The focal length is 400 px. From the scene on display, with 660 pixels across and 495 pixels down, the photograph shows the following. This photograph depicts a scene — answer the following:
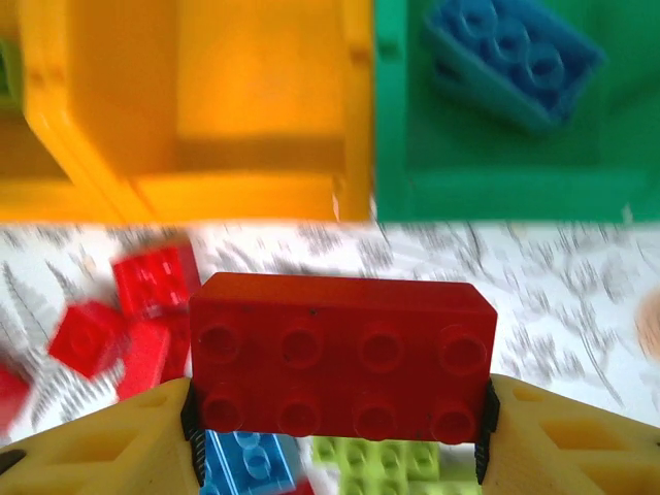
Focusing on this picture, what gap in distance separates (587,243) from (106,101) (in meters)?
0.231

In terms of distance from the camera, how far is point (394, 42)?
0.130m

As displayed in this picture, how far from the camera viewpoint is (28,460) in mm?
60

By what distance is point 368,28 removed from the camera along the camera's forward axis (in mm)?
133

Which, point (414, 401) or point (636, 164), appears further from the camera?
point (636, 164)

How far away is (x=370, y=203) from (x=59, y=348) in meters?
0.184

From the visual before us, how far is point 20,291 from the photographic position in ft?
0.798

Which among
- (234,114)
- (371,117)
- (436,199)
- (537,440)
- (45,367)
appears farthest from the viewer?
(45,367)

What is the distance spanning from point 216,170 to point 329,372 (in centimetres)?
16.5

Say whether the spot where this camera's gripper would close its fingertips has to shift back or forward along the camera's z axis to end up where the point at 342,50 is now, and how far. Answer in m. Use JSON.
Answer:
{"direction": "forward", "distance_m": 0.044}

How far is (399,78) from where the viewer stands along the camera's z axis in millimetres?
130

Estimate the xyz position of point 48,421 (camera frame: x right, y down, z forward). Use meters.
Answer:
(-0.174, 0.107, 0.244)

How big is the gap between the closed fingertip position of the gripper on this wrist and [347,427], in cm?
0.8

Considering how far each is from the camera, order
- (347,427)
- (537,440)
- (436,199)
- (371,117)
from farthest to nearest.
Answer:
(436,199)
(371,117)
(347,427)
(537,440)

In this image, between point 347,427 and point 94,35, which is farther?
point 94,35

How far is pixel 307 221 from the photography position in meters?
0.186

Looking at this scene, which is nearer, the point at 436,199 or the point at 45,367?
the point at 436,199

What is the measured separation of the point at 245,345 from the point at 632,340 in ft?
0.667

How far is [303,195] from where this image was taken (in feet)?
0.580

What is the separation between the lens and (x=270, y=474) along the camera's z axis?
205mm

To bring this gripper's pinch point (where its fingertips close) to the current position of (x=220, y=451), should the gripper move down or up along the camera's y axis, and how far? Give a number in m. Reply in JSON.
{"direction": "down", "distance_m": 0.069}

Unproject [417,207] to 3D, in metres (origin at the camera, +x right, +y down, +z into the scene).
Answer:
(0.035, -0.017, 0.170)

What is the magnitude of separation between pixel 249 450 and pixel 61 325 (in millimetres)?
120

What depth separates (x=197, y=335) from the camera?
8.3 centimetres

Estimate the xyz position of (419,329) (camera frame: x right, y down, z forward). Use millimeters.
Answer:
(17, 16, 80)

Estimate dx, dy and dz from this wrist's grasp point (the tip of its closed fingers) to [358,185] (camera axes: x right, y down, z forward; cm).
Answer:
(0.9, -6.1, 7.1)

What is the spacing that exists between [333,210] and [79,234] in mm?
161
